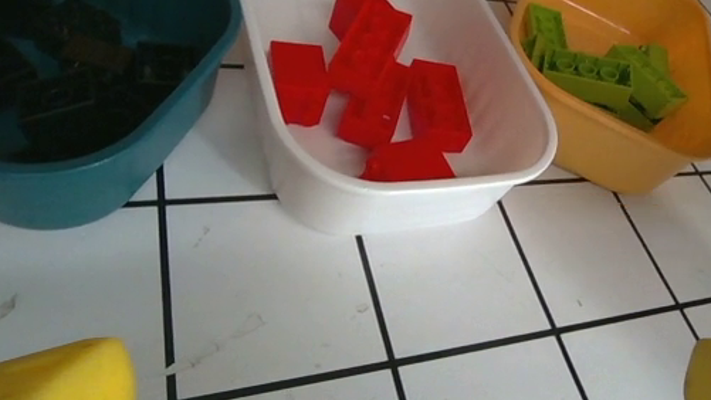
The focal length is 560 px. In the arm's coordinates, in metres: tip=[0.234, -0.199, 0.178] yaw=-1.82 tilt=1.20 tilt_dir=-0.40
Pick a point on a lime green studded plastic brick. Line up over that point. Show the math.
Lime green studded plastic brick: pixel (656, 94)
Going straight down, the gripper lands: below the image
Offset right in the image ≈ 0.238 m
Offset up in the image ≈ 0.270 m
Image right, in the arm's axes = (cos(yaw), sin(yaw)) = (cos(-1.82), sin(-1.82)) = (-0.247, -0.969)
Image up, in the arm's axes = (-sin(yaw), cos(yaw)) = (0.969, -0.247)
Move = offset right × image right + offset up × image up = 0.238 × (-0.247, -0.969) + 0.270 × (0.969, -0.247) = (0.203, -0.297) m
Target = tip + move = (0.234, -0.199) + (0.203, -0.297) = (0.437, -0.496) m
Length of the move = √(0.203² + (-0.297)²) = 0.360 m
Lined up already (within 0.02 m)? 0.360 ≥ 0.02, so no
